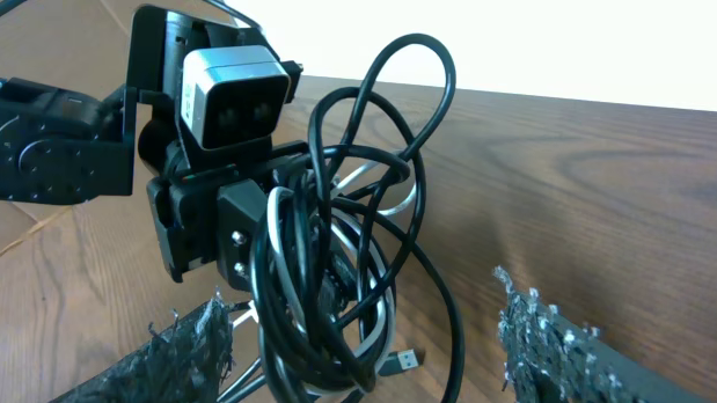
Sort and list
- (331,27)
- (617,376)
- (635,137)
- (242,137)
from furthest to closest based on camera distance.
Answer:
1. (331,27)
2. (635,137)
3. (242,137)
4. (617,376)

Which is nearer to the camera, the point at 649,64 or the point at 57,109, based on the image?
the point at 57,109

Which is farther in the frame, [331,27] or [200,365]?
[331,27]

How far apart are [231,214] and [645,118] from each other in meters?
0.392

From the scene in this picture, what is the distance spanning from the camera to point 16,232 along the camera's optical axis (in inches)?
29.84

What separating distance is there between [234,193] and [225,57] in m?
0.065

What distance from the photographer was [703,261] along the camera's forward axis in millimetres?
252

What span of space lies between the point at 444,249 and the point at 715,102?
10.83 inches

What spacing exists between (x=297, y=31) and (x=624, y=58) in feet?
1.879

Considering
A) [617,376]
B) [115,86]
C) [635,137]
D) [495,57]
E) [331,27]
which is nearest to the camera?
[617,376]

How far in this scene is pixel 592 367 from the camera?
63 millimetres

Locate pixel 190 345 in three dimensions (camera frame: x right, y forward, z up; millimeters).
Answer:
(-35, 77, -30)

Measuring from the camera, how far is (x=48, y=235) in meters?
0.727

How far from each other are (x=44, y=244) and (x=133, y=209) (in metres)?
0.207

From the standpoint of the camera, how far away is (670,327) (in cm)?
23.3

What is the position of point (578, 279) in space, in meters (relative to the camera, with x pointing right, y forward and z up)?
(0.161, 0.275, -0.057)

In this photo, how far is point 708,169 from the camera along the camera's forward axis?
0.978ft

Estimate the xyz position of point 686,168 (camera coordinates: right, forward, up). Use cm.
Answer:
(26.9, 30.7, 2.7)

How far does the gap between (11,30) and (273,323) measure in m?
0.885

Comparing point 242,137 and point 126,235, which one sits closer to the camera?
point 242,137

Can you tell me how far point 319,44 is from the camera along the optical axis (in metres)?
0.717

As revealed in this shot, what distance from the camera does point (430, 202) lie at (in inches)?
15.45

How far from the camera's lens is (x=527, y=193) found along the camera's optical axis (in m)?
0.351
